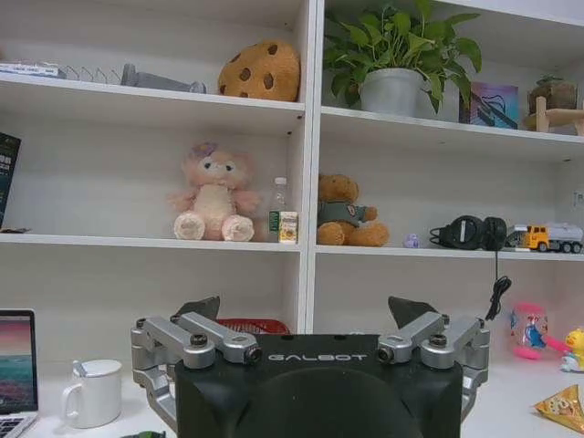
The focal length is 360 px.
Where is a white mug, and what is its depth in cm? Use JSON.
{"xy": [96, 392], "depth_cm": 64.7}
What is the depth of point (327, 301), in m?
1.113
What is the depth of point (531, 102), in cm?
120.8
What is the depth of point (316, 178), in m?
0.875
